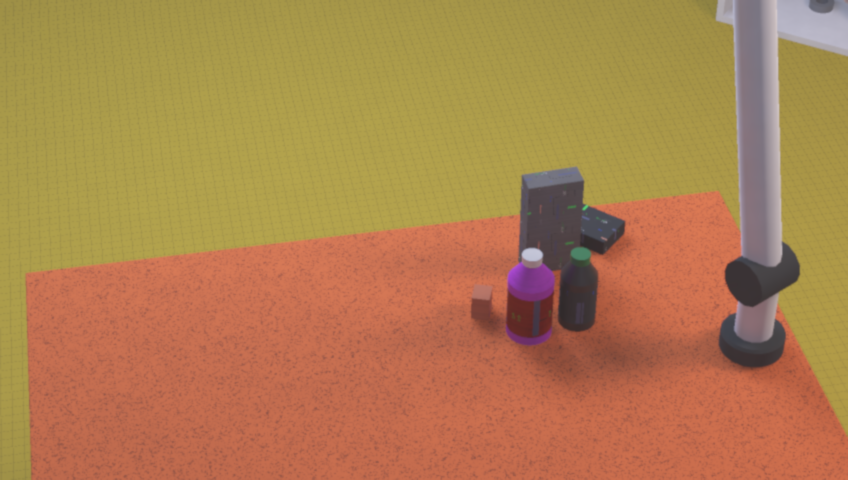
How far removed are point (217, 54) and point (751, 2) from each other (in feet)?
7.691

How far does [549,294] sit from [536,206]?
0.160 m

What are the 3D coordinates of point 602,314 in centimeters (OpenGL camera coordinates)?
(27.4, -11.4, -276.7)

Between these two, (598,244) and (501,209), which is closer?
(598,244)

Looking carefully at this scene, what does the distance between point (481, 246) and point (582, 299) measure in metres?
0.259

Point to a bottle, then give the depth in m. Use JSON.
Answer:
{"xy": [530, 300], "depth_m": 2.656}

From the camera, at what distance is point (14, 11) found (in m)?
4.672

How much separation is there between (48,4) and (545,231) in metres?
2.315

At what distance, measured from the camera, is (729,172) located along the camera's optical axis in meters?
4.128

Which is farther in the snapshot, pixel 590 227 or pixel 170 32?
pixel 170 32

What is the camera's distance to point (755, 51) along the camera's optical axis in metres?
2.409

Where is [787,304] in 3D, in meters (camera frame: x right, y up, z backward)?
(0.760, -0.135, -3.769)

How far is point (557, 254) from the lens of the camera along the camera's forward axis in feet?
9.274

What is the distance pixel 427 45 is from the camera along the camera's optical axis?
4.545 m

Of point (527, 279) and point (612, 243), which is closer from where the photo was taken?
point (527, 279)

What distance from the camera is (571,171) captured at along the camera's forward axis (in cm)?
276.4

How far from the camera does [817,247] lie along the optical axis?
12.847 ft

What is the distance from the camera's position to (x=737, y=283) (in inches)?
102.63
